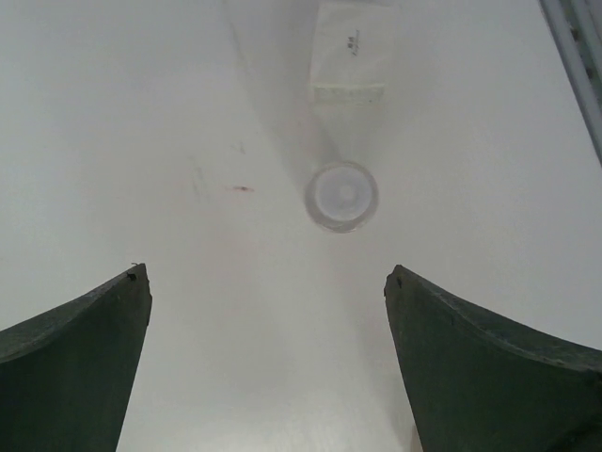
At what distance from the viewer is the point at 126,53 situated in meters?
0.319

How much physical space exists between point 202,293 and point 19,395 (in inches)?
10.14

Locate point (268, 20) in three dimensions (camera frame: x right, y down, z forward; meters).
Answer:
(-0.026, -0.160, 0.314)

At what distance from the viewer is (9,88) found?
32.3 cm

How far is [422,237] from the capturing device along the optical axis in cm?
31.4

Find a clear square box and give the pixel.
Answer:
(352, 47)

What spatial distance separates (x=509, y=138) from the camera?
0.310 m

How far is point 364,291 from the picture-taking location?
317mm

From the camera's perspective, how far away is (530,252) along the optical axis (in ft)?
1.024

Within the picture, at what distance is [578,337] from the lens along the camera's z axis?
1.025 ft

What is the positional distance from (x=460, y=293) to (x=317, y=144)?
156mm

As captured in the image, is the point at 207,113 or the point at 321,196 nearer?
the point at 321,196

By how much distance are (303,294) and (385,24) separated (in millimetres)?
199

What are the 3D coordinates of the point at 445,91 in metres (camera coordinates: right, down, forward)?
(0.107, -0.100, 0.311)

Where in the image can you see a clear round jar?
[340, 196]

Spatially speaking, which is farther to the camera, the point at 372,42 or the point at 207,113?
the point at 207,113

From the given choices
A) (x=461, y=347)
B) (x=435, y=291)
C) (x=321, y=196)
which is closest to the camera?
(x=461, y=347)

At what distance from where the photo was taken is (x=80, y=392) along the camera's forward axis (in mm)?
89

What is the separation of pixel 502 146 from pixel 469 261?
0.290 ft
